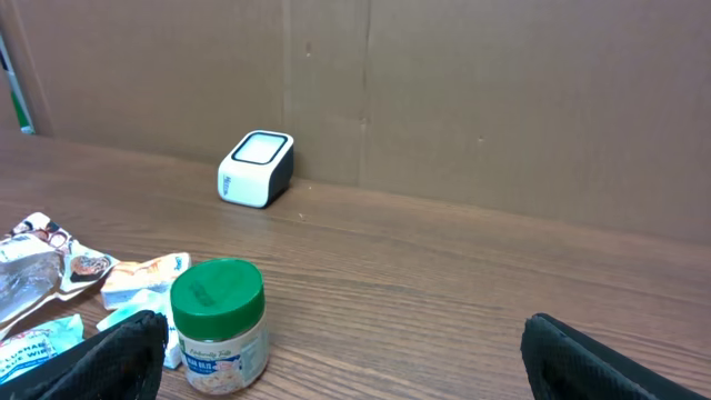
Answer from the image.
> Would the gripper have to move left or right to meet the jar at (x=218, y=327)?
left
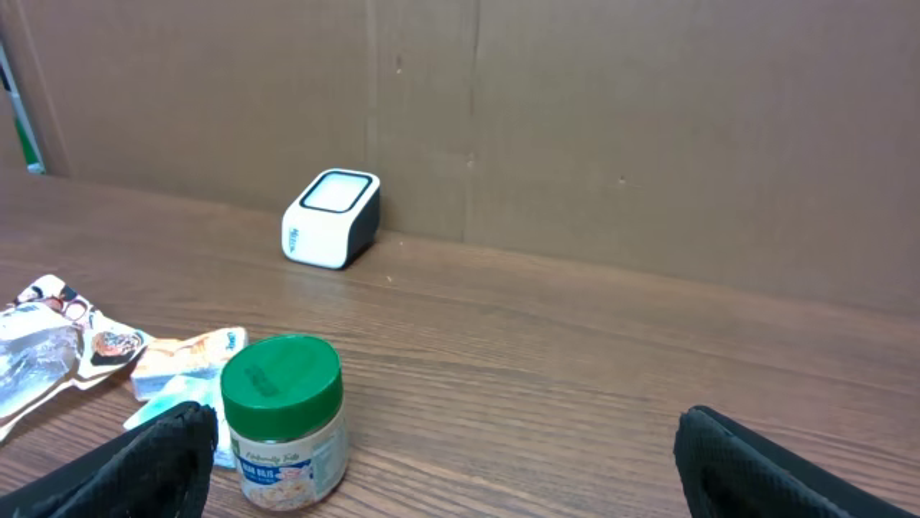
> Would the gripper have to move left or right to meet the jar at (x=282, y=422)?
left
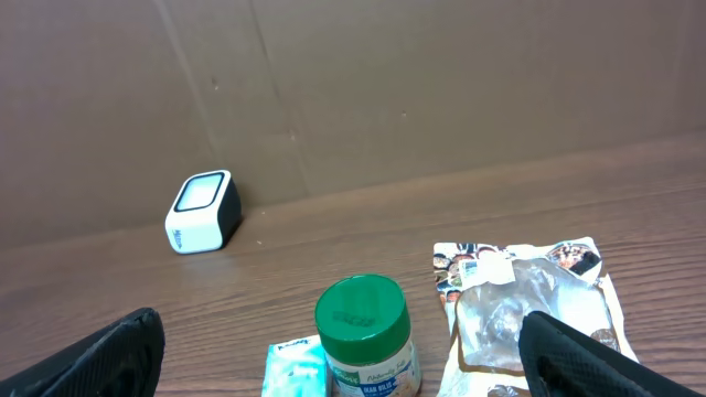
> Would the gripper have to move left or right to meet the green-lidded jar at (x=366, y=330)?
right
